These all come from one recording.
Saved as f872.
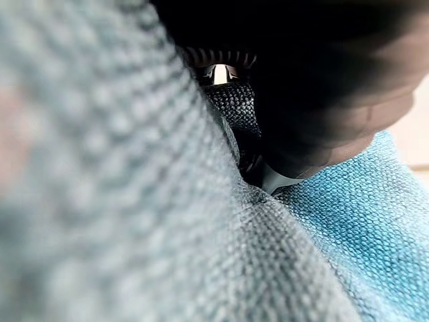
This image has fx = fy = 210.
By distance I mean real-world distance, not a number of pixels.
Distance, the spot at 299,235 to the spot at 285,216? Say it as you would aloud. Eight millimetres
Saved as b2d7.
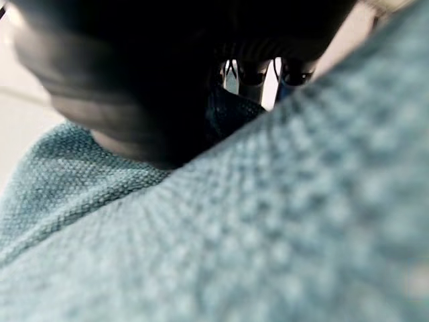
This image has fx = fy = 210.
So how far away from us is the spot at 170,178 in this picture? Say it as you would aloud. Eighty-two millimetres
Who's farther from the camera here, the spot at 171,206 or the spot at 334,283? The spot at 171,206
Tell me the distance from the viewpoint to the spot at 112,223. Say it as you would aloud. Seventy-one millimetres
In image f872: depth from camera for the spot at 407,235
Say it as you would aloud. Eighty-three millimetres
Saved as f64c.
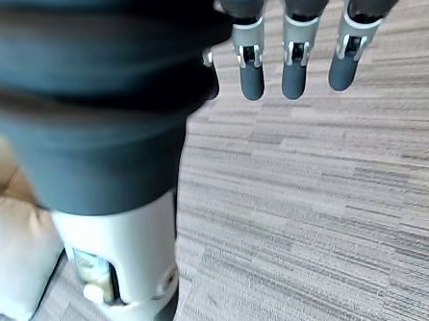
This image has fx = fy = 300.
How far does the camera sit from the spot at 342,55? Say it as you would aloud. One hundred fifty-one millimetres
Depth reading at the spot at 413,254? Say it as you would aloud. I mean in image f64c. Five hundred twelve millimetres
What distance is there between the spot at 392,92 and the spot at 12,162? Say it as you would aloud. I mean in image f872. Seventy-nine millimetres
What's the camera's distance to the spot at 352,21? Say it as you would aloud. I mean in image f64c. One hundred eighteen millimetres
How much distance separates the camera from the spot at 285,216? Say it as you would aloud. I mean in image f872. Seventy-seven millimetres
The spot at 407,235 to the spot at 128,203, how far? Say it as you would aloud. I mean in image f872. One hundred five millimetres
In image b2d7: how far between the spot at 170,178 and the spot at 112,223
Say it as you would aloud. Twenty-six millimetres
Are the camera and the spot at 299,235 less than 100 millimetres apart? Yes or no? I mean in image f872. Yes
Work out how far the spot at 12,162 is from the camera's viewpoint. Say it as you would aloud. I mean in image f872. Thirty-one millimetres
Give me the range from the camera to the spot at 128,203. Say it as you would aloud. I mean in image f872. Forty-one millimetres
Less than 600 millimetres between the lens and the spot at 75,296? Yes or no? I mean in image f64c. No
